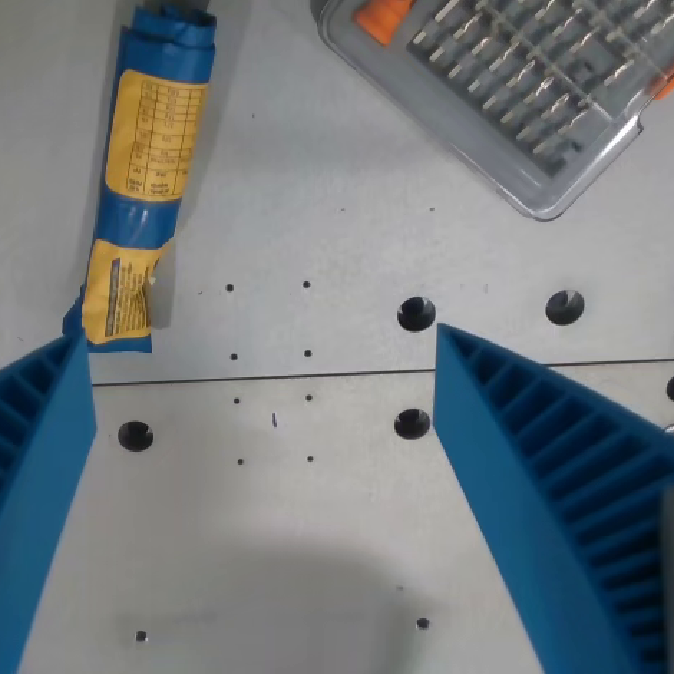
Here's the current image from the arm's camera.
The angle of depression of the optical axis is 63°.
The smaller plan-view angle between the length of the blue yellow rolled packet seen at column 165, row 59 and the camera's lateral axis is 74°.
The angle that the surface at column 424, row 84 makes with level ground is 16°.
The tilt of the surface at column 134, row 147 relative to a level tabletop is 24°.
